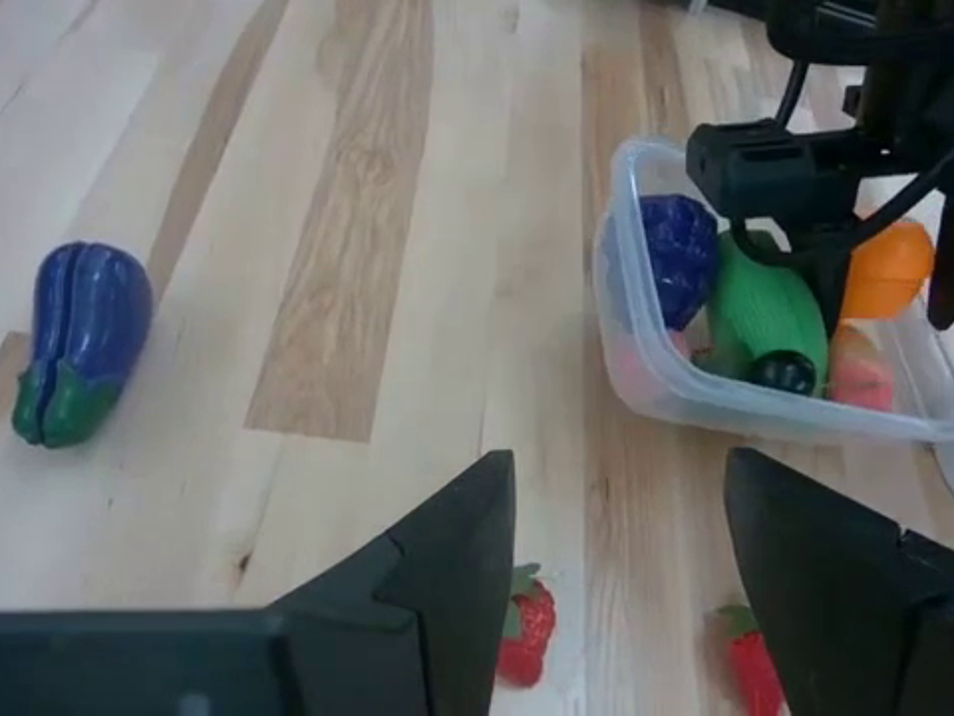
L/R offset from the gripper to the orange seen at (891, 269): 5.2 in right
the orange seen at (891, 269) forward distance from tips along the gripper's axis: 7.0 in
